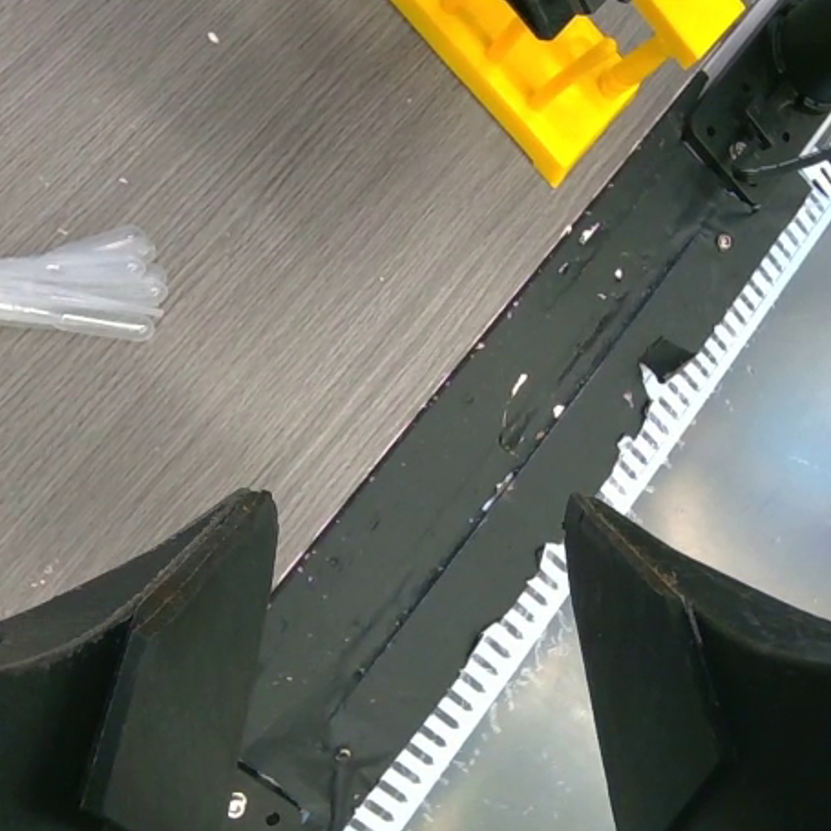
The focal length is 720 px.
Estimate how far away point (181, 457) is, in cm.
32.5
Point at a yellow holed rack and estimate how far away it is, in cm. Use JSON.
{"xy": [556, 92], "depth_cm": 36.2}
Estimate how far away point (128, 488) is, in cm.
31.7
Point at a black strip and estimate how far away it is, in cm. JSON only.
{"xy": [378, 618], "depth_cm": 35.4}
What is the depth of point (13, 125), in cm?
30.2
